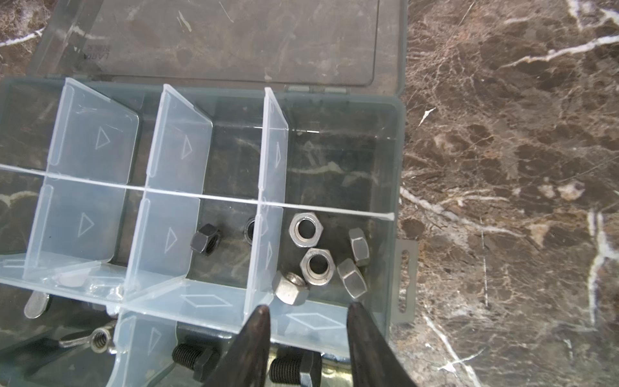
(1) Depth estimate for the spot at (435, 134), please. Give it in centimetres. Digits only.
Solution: 17.0
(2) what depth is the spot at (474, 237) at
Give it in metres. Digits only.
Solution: 0.158
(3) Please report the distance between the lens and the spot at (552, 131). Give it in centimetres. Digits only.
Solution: 16.0
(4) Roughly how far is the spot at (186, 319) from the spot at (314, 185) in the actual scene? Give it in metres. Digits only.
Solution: 0.115
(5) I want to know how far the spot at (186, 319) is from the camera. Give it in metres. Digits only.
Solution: 0.117
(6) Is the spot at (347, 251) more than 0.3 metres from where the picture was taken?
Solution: no
